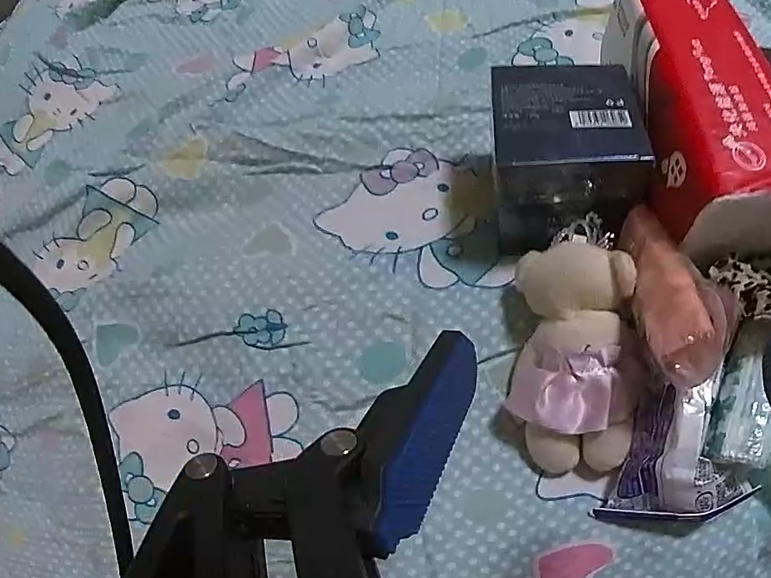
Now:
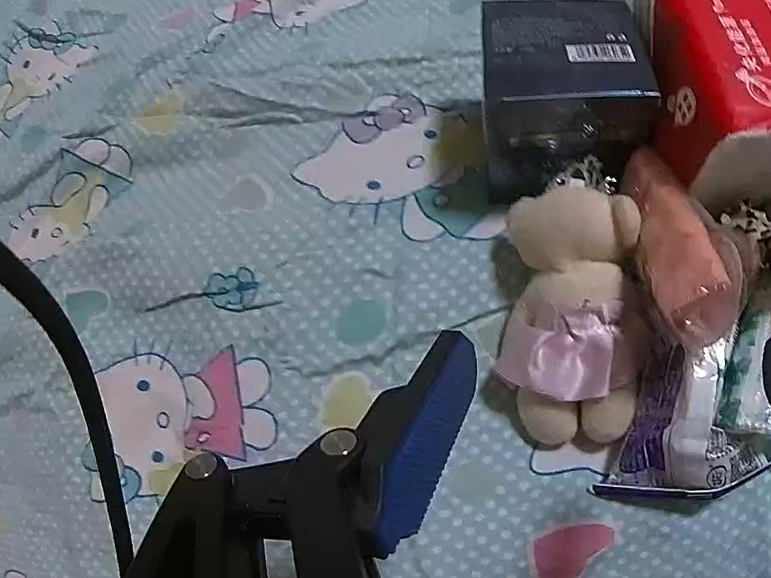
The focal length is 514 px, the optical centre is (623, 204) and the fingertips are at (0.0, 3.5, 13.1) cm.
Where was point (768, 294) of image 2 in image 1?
[752, 339]
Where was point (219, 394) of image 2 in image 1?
[249, 424]
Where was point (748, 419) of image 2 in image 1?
[732, 450]
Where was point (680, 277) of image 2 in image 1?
[671, 325]
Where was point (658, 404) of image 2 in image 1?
[652, 437]
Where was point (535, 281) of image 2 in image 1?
[541, 327]
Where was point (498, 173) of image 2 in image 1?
[507, 224]
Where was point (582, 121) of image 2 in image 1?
[583, 180]
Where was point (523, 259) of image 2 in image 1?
[530, 307]
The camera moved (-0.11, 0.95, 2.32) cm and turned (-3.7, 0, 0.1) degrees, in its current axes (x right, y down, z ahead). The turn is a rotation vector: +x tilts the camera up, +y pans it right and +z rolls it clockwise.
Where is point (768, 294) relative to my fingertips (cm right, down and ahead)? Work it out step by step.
Match in image 1: (752, 339)
Lens distortion: small
Corrected for the turn = (752, 339) rotated by (3.7, 0, -0.1) degrees = (750, 304)
Shift in x = 750 - 768 = -18 px
Pixels from centre = 750 - 623 = 127 px
Depth = (focal length * move right - pixels from centre * move ahead) / shift = (514 * (-0.11) - 127 * 2.32) / (-18) = (-56.54 - 294.64) / (-18) = -351.18 / (-18) = 19.5 cm
Right of the camera: about 5.8 cm
Down from the camera: about 3.5 cm
Offset = (right, down, depth) - fingertips = (5.8, 3.5, 19.5) - (0.0, 3.5, 13.1) = (5.8, 0.0, 6.4) cm
Between the fingers? no
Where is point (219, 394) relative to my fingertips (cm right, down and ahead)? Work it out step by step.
Match in image 1: (249, 424)
Lens distortion: too large to triangulate
Depth: about 15.2 cm
Right of the camera: about -16.7 cm
Down from the camera: about 7.9 cm
Offset = (right, down, depth) - fingertips = (-16.7, 7.9, 15.2) - (0.0, 3.5, 13.1) = (-16.7, 4.4, 2.1) cm
Between the fingers? no
